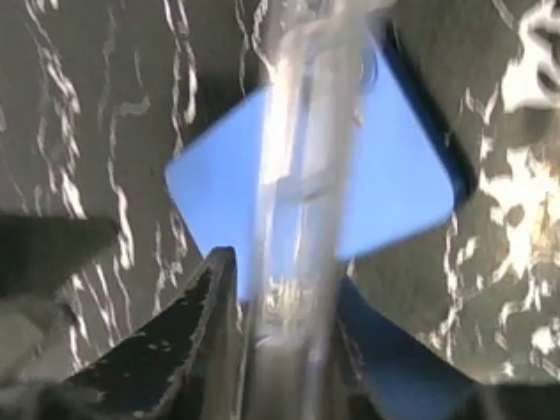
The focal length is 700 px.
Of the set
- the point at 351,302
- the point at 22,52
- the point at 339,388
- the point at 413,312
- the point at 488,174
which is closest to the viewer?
the point at 339,388

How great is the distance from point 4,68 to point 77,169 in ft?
0.280

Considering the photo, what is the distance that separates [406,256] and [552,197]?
61 millimetres

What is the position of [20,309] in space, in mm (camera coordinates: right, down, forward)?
(-90, 34, 243)

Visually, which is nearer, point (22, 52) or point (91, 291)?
point (22, 52)

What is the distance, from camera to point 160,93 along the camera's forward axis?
0.314 metres

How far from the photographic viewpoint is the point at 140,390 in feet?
0.250

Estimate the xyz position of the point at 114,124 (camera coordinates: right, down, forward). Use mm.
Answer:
(-85, -44, 353)

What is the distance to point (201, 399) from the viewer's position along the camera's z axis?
7.4 centimetres

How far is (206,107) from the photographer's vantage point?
29.5 centimetres

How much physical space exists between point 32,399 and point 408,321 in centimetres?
23.2

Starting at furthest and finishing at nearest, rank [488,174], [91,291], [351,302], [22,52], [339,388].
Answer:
[91,291] > [22,52] > [488,174] > [351,302] > [339,388]

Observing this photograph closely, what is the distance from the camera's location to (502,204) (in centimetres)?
21.0

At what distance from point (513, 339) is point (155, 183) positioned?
0.191 meters

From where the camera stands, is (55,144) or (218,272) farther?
(55,144)

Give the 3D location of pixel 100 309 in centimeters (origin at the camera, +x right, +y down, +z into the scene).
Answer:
(-11.5, 6.3, 44.8)

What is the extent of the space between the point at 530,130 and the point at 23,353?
0.185 m

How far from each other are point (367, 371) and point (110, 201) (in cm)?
32.1

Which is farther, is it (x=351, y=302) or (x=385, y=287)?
(x=385, y=287)

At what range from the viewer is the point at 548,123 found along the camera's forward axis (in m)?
0.190

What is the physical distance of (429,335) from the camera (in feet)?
0.827

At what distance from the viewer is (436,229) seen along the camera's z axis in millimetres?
232

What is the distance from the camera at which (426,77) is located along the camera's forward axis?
0.696 feet
